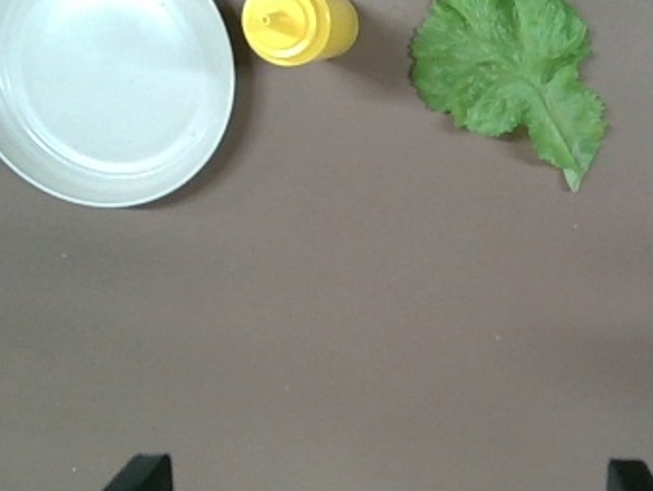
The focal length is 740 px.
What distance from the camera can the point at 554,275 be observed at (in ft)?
1.797

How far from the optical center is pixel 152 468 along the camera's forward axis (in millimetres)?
150

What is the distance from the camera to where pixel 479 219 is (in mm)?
547

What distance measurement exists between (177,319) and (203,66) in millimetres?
201

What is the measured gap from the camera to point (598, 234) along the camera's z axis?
1.751 ft

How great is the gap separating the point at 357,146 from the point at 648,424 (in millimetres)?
318

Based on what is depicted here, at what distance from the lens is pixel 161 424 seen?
64.3 cm

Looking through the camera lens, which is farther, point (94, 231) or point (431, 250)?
point (94, 231)

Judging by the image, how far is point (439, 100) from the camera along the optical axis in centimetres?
52.4

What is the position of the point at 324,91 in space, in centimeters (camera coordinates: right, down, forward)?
(0.0, -11.3, 54.4)

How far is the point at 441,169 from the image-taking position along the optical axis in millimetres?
543

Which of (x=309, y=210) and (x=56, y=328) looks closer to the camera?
(x=309, y=210)

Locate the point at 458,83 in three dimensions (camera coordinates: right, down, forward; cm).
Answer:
(9.4, -11.5, 51.4)

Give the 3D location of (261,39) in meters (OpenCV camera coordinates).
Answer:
(-0.033, -0.108, 0.394)

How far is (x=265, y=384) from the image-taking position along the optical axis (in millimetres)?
616

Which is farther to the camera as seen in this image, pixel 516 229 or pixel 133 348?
pixel 133 348

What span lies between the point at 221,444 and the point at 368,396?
5.16 inches

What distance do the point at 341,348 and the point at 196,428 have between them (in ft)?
0.468

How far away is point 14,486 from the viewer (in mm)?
684

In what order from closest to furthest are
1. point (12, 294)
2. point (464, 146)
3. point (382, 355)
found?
1. point (464, 146)
2. point (382, 355)
3. point (12, 294)

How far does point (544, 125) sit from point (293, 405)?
299mm

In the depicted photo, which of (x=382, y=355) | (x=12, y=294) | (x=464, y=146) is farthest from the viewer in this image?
(x=12, y=294)

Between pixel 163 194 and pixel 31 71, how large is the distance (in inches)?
5.24
